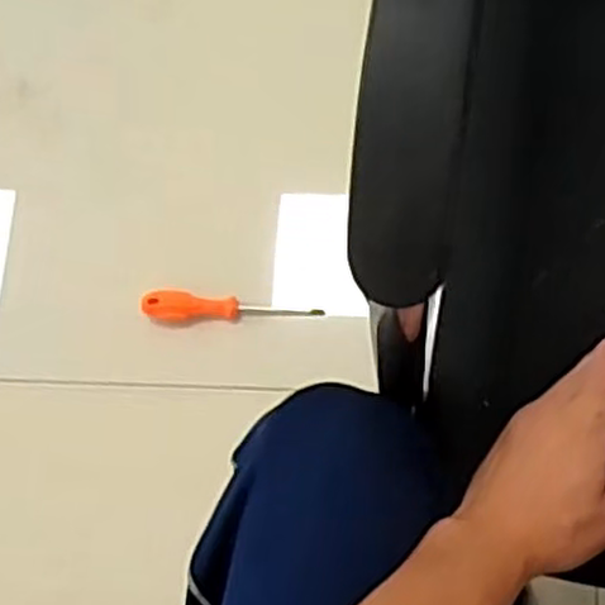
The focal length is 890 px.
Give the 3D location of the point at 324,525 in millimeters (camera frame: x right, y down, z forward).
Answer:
(13, 119, 471)

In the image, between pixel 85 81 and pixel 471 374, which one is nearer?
pixel 471 374

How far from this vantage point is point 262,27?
1189mm

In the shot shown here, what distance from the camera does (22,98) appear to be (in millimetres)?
1180

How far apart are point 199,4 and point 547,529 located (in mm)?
950

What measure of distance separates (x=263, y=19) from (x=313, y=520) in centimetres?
86.8

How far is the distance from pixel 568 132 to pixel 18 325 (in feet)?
2.539

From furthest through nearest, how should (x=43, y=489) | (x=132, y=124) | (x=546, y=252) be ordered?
(x=132, y=124), (x=43, y=489), (x=546, y=252)

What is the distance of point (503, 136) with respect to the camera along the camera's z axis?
55.8 centimetres

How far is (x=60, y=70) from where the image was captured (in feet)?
3.881

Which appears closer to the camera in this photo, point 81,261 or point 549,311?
point 549,311

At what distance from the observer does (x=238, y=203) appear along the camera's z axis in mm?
1185

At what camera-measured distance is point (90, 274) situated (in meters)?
1.147

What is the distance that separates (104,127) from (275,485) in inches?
31.72

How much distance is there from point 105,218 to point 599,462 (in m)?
0.848

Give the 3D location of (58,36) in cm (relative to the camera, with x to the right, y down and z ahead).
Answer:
(-30.5, -33.9, 119.3)

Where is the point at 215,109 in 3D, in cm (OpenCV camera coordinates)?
(-10.8, -25.0, 118.8)

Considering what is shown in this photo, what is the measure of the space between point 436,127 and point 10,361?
853 mm

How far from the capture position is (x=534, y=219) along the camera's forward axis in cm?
54.2

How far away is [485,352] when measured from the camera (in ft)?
1.713

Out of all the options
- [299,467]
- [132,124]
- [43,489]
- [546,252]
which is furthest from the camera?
[132,124]

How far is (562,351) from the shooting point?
1.678 ft
